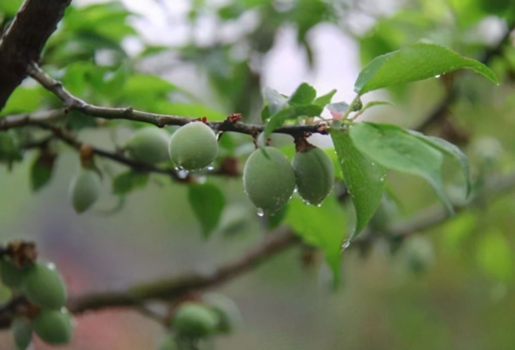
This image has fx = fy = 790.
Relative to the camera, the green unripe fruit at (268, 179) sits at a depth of 299 mm.
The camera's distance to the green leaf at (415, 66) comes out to 293 mm.
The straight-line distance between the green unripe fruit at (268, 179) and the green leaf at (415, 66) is 69 mm.
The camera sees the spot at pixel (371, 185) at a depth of 296 mm.
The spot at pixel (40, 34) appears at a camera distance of 323 mm.
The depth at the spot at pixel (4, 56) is 327 mm.
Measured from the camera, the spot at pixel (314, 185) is 309 mm away.
